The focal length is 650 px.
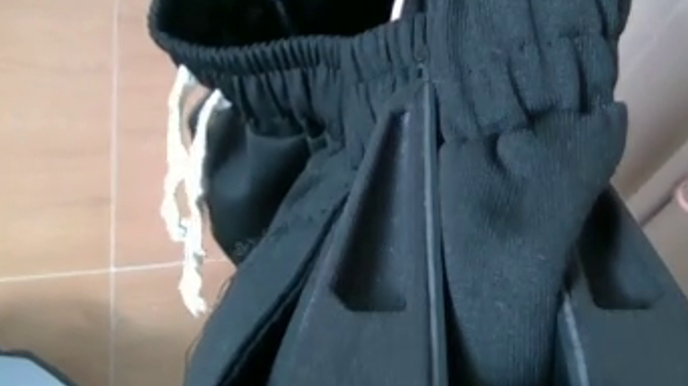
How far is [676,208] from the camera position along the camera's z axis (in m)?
0.906

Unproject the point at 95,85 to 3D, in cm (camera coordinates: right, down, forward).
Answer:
(-52.3, -23.2, 143.2)

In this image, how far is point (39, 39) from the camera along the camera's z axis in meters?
1.469

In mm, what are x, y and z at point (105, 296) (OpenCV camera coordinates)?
(-413, 178, 1215)

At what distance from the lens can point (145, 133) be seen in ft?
4.572

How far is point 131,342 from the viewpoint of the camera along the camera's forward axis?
1184mm

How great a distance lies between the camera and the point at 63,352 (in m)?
1.157

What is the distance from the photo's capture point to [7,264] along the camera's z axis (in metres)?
1.211

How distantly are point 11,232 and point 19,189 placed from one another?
89mm

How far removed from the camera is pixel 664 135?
91.0cm

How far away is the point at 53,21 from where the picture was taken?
150.1 cm

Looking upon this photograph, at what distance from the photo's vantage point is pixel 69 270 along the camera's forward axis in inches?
48.24

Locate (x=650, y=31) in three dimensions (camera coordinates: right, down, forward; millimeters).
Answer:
(459, -242, 908)
